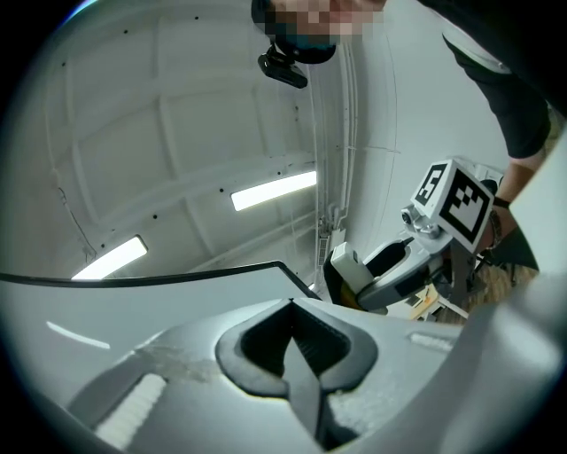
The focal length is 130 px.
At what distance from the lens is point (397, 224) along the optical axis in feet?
7.151

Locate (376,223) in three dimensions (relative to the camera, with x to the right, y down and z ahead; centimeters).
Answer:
(187.1, -14.7, 253.5)

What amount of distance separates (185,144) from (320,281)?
14.759ft

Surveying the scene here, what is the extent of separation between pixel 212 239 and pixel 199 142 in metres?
1.512

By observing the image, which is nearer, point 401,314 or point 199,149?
point 199,149

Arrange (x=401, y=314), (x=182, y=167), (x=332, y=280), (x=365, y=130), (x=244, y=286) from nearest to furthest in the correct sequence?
(x=332, y=280), (x=244, y=286), (x=182, y=167), (x=365, y=130), (x=401, y=314)

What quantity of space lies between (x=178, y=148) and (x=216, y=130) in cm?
59.2

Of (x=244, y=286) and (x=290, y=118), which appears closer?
(x=244, y=286)

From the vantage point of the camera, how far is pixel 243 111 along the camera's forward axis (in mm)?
1615

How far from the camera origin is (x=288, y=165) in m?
2.393

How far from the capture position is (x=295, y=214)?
2.888 m

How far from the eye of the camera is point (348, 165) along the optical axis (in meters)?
2.103

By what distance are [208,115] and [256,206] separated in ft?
5.317

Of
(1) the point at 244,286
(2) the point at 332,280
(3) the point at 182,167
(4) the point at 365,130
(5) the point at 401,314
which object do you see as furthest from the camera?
(5) the point at 401,314

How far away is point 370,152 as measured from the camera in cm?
207.0

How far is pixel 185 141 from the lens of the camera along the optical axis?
1361mm

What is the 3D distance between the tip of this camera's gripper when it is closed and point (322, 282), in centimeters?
446.3

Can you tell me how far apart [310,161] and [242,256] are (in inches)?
92.48

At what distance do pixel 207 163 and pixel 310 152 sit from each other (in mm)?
1991

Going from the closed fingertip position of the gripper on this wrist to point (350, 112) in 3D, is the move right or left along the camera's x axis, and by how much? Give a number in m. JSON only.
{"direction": "right", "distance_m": 0.969}

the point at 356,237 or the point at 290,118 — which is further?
the point at 356,237

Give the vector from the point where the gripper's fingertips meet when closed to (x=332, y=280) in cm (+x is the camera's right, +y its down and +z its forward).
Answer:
(4.9, 1.2, 5.1)

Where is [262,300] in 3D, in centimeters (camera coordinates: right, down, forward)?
(-4.6, 12.7, 22.4)

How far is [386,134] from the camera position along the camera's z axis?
169.0 cm

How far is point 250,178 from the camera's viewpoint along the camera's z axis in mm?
2095

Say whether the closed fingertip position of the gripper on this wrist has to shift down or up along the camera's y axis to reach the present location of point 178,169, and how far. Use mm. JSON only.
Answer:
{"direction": "up", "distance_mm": 882}

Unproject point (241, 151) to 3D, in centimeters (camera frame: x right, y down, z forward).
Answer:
(-73.8, -124.0, 186.7)
